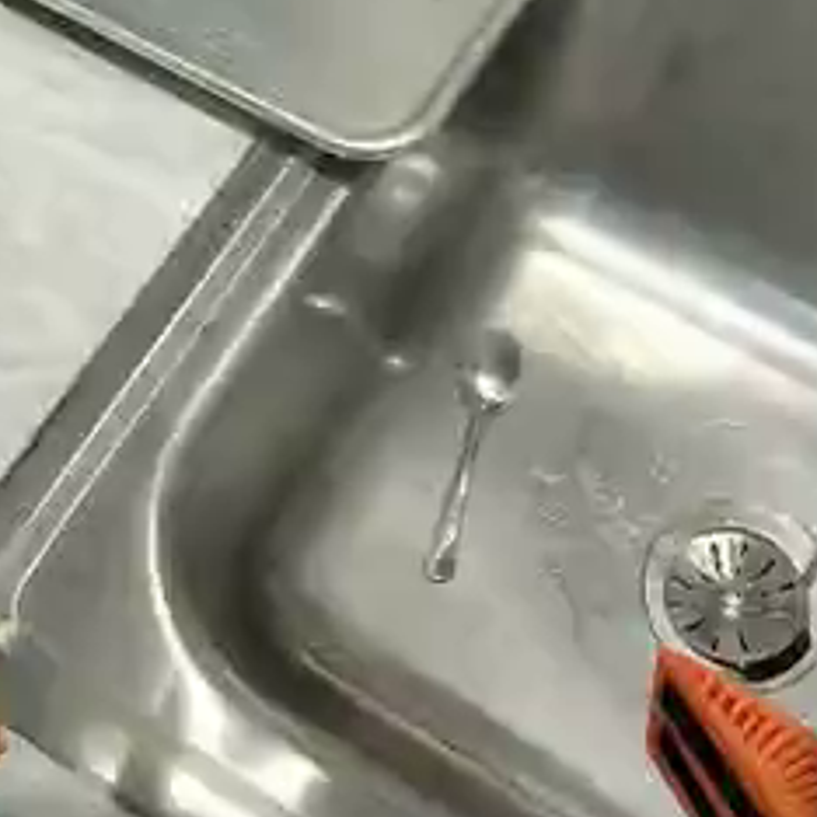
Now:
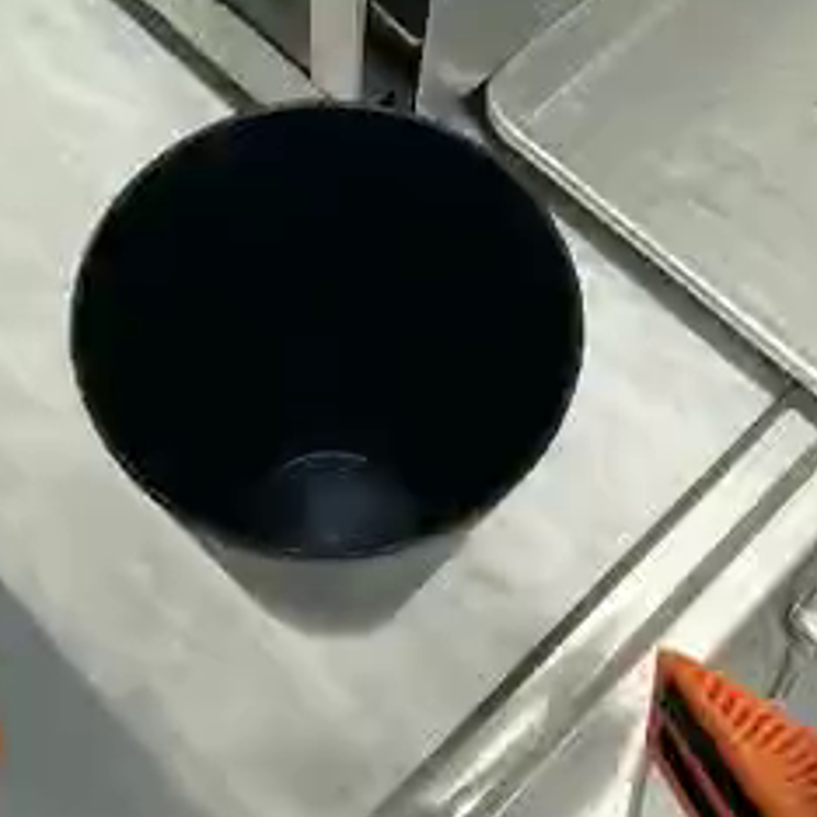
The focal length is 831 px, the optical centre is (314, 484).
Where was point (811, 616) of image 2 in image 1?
[478, 379]
